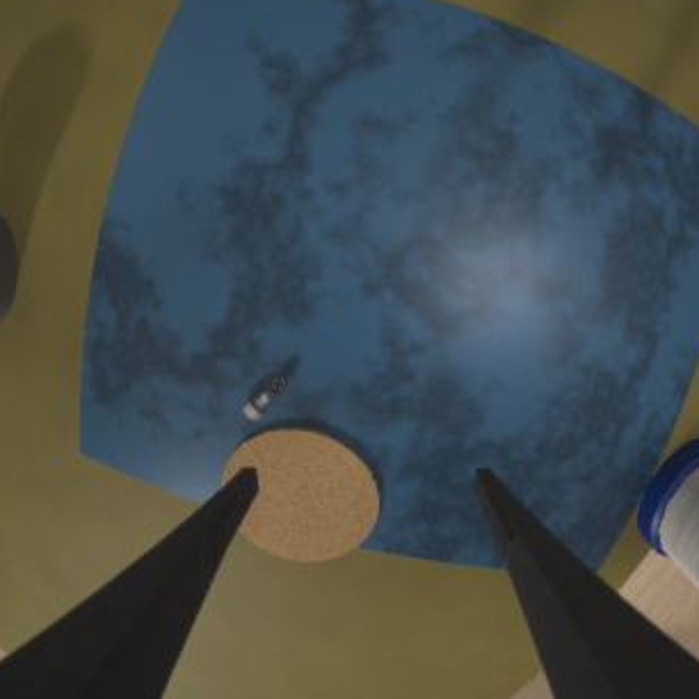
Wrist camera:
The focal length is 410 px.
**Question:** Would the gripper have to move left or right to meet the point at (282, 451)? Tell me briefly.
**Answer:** The point at (282, 451)? left.

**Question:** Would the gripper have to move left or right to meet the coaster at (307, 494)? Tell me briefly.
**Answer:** The coaster? left.

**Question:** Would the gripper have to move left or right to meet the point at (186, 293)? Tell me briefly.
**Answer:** The point at (186, 293)? left.

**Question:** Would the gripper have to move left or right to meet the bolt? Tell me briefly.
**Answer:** The bolt? left.

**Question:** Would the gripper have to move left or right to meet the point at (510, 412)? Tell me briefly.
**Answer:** The point at (510, 412)? right.

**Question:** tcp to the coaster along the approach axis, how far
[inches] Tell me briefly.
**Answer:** About 3.0 inches, forward only.

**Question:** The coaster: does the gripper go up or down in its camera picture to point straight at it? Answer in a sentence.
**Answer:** Move down in the image.

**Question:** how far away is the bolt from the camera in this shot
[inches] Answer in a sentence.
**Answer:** I'd say 7.5 inches.

